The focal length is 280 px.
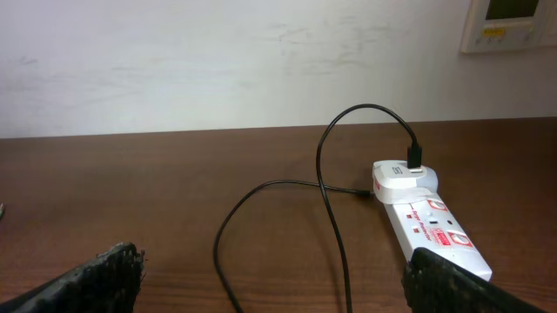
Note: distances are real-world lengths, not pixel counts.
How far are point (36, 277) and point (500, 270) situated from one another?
49.0cm

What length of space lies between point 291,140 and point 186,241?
301 mm

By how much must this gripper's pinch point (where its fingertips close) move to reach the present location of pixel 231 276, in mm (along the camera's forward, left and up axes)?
(201, 47, -92)

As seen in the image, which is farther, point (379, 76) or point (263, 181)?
point (379, 76)

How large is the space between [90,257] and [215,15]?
0.447 meters

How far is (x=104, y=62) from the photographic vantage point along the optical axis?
0.579 meters

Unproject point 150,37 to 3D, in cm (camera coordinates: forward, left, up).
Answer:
(55.3, 24.8, 23.3)

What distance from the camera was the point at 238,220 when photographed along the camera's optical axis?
0.370 m

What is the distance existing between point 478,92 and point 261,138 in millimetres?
459

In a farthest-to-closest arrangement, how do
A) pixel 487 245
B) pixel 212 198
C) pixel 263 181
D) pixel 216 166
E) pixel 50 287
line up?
pixel 216 166
pixel 263 181
pixel 212 198
pixel 487 245
pixel 50 287

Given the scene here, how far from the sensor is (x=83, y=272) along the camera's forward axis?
70 millimetres

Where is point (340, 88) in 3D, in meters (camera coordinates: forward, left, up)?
(0.587, -0.134, 0.140)

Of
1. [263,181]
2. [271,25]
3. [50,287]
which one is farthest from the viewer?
[271,25]

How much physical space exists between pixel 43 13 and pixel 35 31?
45mm

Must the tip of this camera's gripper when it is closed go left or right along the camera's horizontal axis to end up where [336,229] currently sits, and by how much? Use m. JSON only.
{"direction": "right", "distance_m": 0.073}

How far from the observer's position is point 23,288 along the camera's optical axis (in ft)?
0.978

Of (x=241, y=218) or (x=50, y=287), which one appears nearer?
(x=50, y=287)

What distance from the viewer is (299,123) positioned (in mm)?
626

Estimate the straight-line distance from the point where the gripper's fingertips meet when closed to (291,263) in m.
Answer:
0.226

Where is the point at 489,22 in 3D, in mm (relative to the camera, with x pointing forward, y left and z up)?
(512, -391, 245)

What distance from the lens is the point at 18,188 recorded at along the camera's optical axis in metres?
0.476

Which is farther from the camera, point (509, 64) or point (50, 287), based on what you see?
point (509, 64)

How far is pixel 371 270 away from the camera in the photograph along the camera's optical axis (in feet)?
0.952

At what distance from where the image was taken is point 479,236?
0.319 m

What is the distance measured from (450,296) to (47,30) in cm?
75.0

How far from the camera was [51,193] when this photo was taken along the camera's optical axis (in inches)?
17.97

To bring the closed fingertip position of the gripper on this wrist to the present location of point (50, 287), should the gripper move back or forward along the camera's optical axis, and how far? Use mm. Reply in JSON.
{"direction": "back", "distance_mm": 32}
